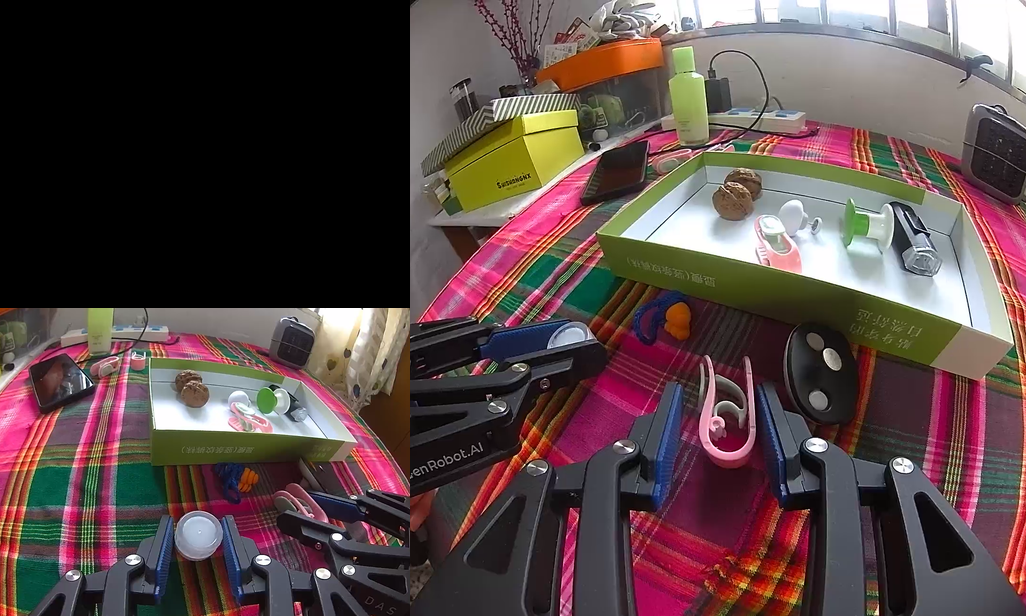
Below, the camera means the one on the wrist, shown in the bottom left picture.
I'm curious how wide the little white round cap at (198, 535) is.
=> approximately 27 mm
Give me the depth of the little white round cap at (198, 535).
=> approximately 110 mm
Determine the distance from the little white round cap at (198, 535) to the plaid cloth at (33, 493).
=> approximately 129 mm
distance from camera to the plaid cloth at (33, 493)?
=> approximately 118 mm
